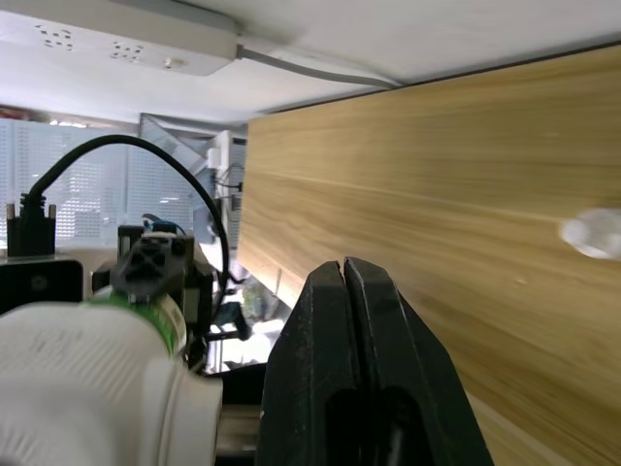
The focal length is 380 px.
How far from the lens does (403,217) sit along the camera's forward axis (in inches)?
13.93

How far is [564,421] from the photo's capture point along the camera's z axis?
225mm

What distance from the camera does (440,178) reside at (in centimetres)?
31.6

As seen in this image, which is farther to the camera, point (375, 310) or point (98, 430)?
point (98, 430)

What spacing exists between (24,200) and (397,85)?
0.32 m

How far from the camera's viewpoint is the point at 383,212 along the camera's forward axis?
379mm

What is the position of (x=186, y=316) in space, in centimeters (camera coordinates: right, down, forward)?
(-6.9, 4.6, 21.2)

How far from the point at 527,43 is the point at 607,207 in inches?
4.35

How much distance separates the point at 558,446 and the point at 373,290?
0.772 ft

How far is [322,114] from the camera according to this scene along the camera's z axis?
501mm

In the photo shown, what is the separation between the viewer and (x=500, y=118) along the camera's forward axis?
0.27m

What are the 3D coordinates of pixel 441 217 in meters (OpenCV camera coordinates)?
(0.108, -0.014, 0.312)

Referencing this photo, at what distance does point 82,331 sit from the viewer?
0.11 metres

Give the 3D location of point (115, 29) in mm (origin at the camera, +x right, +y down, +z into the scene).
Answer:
(-119, -125, 228)

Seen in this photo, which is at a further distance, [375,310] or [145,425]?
[145,425]

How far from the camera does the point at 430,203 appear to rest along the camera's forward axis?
325mm

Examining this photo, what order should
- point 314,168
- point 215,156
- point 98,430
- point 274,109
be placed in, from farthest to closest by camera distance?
point 215,156 → point 274,109 → point 314,168 → point 98,430

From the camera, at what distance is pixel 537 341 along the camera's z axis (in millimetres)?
240

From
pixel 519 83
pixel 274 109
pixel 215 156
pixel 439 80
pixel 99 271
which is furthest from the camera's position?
pixel 215 156

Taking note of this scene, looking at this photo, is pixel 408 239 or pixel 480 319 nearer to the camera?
pixel 480 319

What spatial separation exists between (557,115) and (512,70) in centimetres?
5.0

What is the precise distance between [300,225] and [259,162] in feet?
0.73

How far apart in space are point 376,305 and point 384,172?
0.32 m
